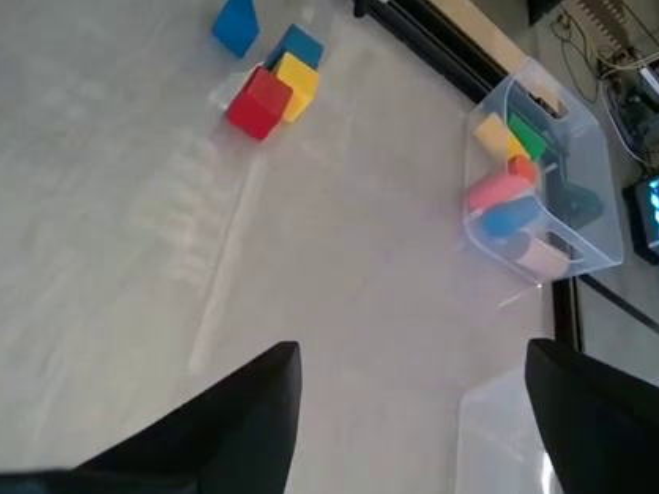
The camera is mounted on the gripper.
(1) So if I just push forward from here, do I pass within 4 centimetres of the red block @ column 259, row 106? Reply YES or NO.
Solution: NO
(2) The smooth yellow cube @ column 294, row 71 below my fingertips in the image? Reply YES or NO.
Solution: NO
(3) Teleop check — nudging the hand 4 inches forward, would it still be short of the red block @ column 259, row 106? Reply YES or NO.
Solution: YES
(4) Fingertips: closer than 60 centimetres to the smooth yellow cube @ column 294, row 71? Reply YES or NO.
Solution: YES
